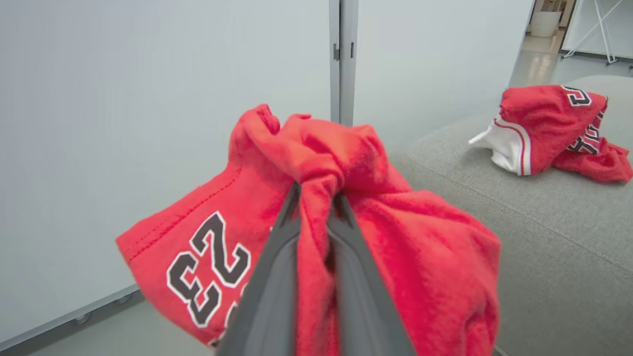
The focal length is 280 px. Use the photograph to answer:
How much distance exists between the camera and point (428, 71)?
33.98 inches

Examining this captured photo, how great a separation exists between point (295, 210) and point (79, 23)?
48.4 centimetres

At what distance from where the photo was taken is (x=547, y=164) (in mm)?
384

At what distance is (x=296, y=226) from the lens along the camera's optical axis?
8.0cm

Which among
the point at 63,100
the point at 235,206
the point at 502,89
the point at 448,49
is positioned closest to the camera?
the point at 235,206

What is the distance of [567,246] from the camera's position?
1.096 feet

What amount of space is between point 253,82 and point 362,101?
1.074ft

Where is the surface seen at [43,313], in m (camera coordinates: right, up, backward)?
(-0.529, -0.263, -0.489)

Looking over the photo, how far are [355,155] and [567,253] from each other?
0.389 m

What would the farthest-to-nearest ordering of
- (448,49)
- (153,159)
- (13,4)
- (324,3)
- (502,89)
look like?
1. (502,89)
2. (448,49)
3. (324,3)
4. (153,159)
5. (13,4)

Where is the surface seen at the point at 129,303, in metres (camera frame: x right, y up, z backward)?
(-0.440, -0.297, -0.624)

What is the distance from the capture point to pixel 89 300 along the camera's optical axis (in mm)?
534

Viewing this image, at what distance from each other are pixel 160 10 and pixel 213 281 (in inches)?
18.90

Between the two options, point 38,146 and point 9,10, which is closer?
point 9,10

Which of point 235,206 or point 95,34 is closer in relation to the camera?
point 235,206

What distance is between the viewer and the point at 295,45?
1.869 feet

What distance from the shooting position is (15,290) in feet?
1.457

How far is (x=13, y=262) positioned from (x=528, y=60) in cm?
418.4

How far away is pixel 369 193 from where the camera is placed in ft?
0.342

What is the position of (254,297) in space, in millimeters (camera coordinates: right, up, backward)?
(-14, -27, -62)

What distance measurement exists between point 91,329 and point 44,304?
0.422 feet

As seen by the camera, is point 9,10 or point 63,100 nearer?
point 9,10

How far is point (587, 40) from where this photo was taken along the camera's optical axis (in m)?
2.960
